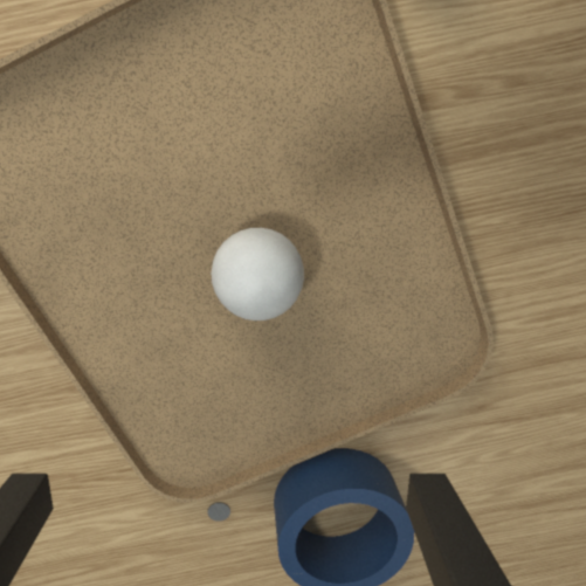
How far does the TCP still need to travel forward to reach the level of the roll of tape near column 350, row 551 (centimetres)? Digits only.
23.0
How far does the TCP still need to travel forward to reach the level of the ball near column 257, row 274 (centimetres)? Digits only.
17.9
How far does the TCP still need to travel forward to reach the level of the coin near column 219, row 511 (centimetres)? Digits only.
24.0
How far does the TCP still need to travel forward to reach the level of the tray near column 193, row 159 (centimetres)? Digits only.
23.1
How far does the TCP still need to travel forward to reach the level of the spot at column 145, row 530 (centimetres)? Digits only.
23.9
